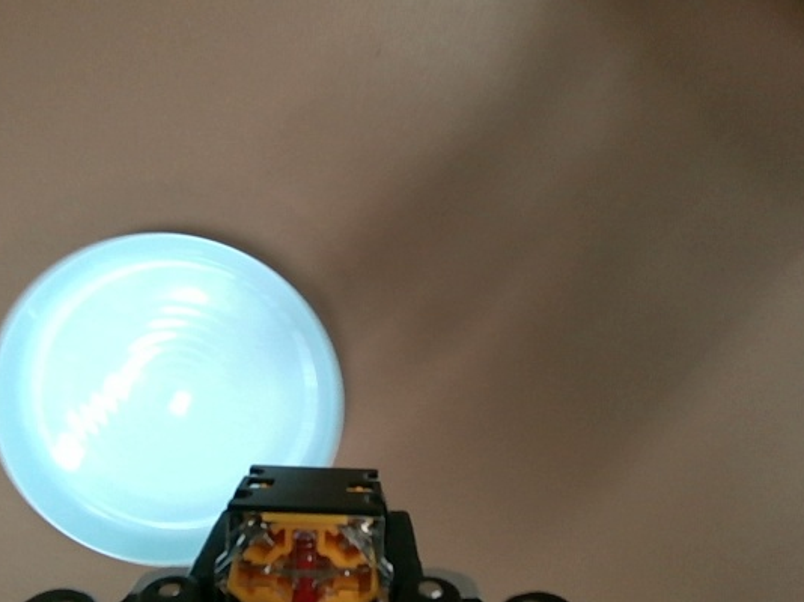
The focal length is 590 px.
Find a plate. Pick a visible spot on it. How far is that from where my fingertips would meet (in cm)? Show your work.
Where the fingertips would meet: at (312, 564), depth ≈ 16.4 cm
Plate: at (161, 363), depth ≈ 32.3 cm
Ahead = object depth - fingertip depth = 32.3 - 16.4 = 15.9 cm
Right of the fingertips ≈ -9.4 cm
Down from the fingertips ≈ -5.1 cm
Distance = √(ahead² + right² + down²) = √(15.9² + (-9.4)² + (-5.1)²) = 19.2 cm
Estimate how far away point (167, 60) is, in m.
0.305
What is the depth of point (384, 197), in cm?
32.9
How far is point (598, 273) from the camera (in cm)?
35.0
